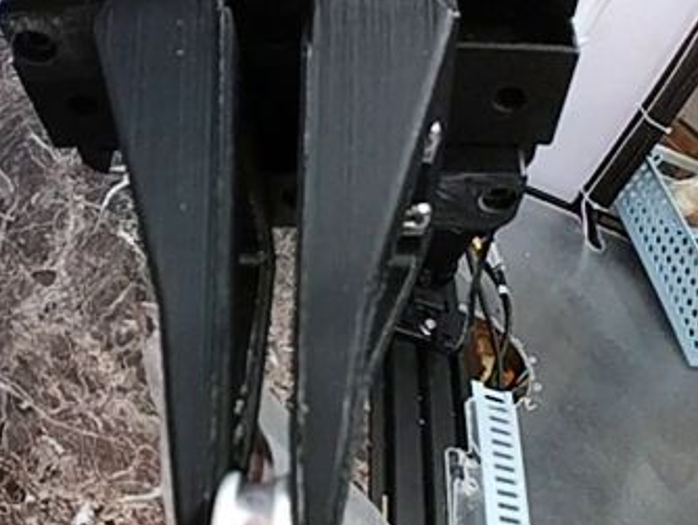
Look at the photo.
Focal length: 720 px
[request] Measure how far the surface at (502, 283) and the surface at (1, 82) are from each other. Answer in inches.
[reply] About 19 in
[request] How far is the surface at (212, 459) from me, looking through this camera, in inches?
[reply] About 3 in
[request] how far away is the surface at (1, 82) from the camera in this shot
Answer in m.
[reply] About 0.58 m
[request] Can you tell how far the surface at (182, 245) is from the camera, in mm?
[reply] About 89 mm
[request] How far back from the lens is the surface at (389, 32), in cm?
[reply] About 9 cm
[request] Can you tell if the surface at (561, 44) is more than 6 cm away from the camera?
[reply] Yes
